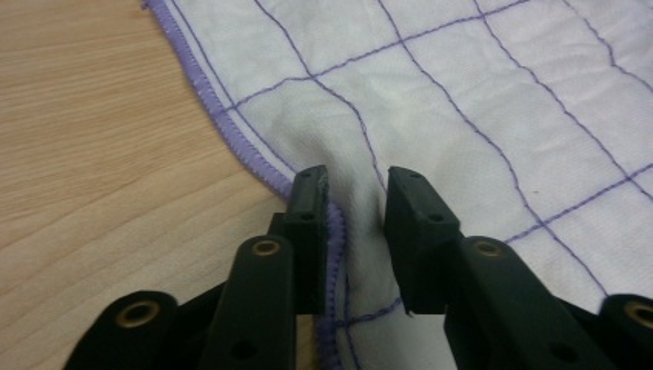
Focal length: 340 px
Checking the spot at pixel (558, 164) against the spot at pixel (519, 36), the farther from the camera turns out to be the spot at pixel (519, 36).
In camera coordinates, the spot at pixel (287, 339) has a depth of 0.05 m.
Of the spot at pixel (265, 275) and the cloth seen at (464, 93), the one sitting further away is the cloth seen at (464, 93).
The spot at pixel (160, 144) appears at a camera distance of 0.12 m.
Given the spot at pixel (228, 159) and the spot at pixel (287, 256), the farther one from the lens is the spot at pixel (228, 159).
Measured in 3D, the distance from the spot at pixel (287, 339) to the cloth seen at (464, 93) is 0.13 m.
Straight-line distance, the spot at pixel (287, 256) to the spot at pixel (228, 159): 0.06 m.
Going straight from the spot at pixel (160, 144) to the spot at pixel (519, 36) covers 0.17 m.
